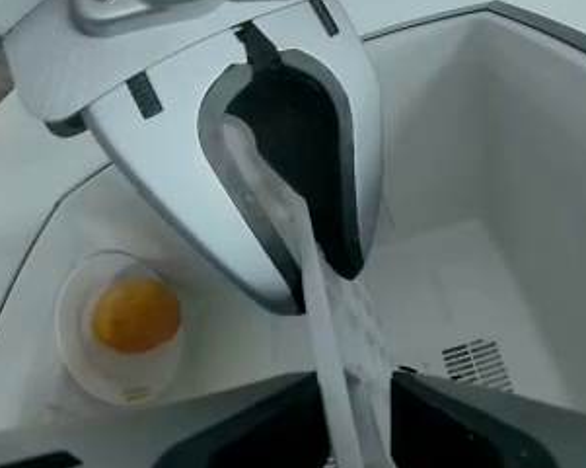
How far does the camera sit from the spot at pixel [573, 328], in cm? Approx. 13.1 cm.
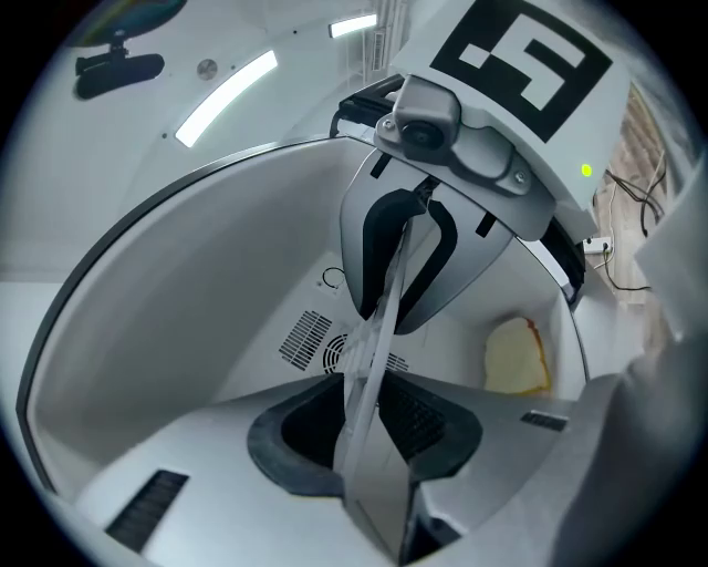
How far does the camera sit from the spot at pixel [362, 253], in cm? Approx. 12.1 cm.
